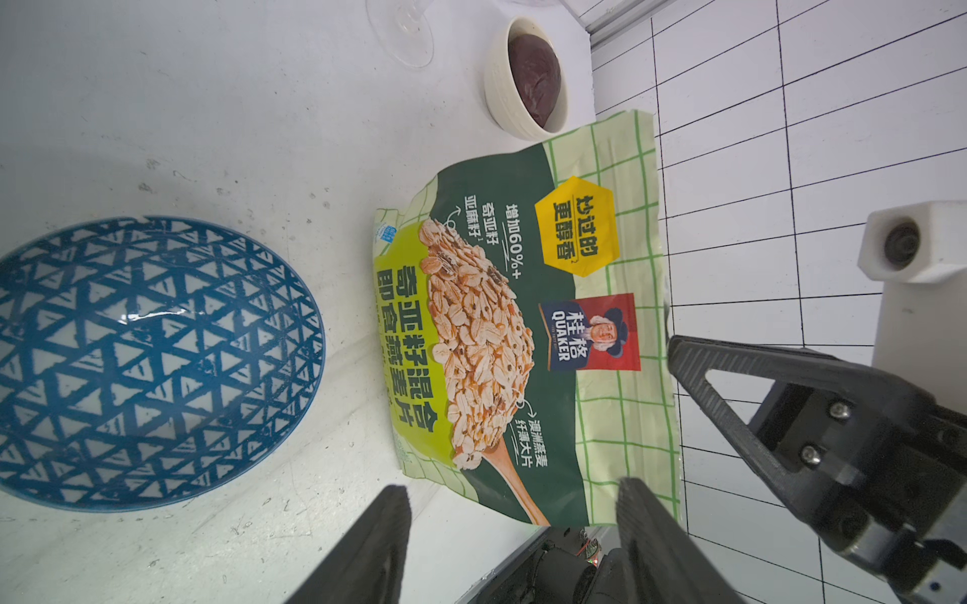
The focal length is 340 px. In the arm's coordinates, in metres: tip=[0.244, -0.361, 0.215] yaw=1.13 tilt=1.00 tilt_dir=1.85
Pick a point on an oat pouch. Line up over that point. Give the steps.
Oat pouch: pixel (519, 262)
Where the gripper would land: (301, 421)
Offset right in the picture: about 0.078 m
Offset up in the picture: about 0.082 m
Picture right, in the arm's axes = (cos(yaw), sin(yaw)) = (cos(1.13), sin(1.13)) = (0.427, 0.904)
Picture up, in the arm's axes = (-sin(yaw), cos(yaw)) = (-0.904, 0.427)
Move = offset right * picture right + offset up * picture up = 0.078 * (0.427, 0.904) + 0.082 * (-0.904, 0.427) = (-0.041, 0.106) m
Goal = tip + move = (0.244, -0.361) + (-0.041, 0.106) = (0.203, -0.255) m
Distance to move = sqrt((-0.041)^2 + 0.106^2) = 0.114 m
Lined up to begin with (within 0.02 m)? 0.114 >= 0.02, so no
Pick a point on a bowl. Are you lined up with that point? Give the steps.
Bowl: pixel (162, 338)
Where the gripper would land: (301, 421)
Offset right in the picture: about -0.053 m
Offset up in the picture: about 0.041 m
Picture right, in the arm's axes = (cos(yaw), sin(yaw)) = (cos(1.13), sin(1.13)) = (0.427, 0.904)
Picture up, in the arm's axes = (-sin(yaw), cos(yaw)) = (-0.904, 0.427)
Move = offset right * picture right + offset up * picture up = -0.053 * (0.427, 0.904) + 0.041 * (-0.904, 0.427) = (-0.060, -0.030) m
Goal = tip + move = (0.244, -0.361) + (-0.060, -0.030) = (0.184, -0.391) m
Distance to move = sqrt((-0.060)^2 + (-0.030)^2) = 0.067 m
Lined up (within 0.02 m)? 0.067 >= 0.02, so no
